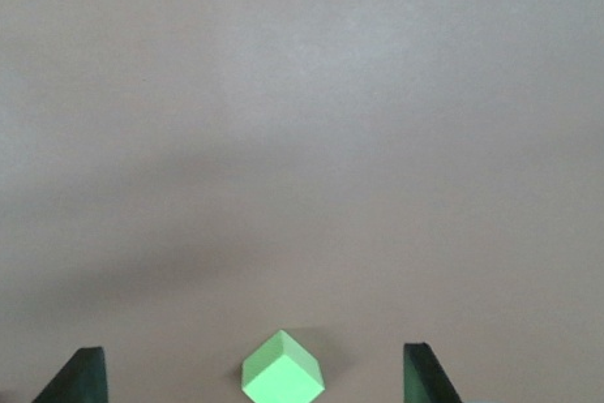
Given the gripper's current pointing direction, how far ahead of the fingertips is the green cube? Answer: 13.0 inches
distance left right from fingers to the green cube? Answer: Right 0.2 inches
